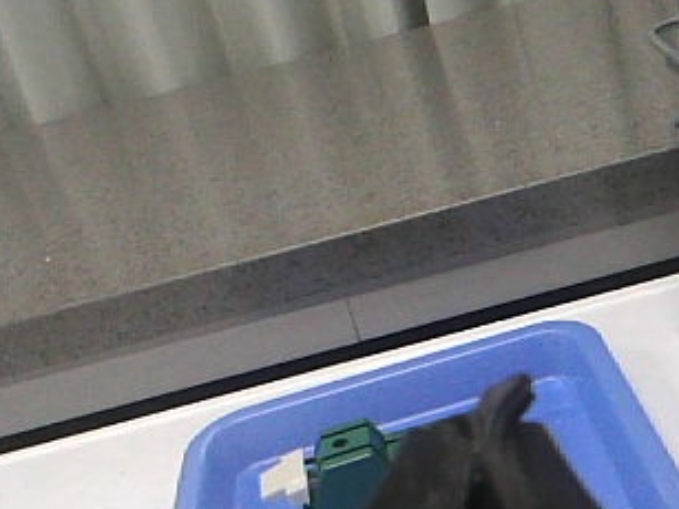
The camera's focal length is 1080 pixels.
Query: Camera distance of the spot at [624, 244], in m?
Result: Around 0.744 meters.
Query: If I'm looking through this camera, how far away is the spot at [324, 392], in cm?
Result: The camera is 68.1 centimeters from the spot at [324, 392].
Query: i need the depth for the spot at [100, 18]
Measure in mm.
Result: The spot at [100, 18] sits about 1204 millimeters away.
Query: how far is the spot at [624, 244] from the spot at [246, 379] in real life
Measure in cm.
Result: ~28.4 centimeters
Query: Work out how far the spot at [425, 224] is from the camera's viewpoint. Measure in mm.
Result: It's roughly 735 millimeters from the lens.
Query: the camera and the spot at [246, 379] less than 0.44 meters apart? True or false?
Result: False
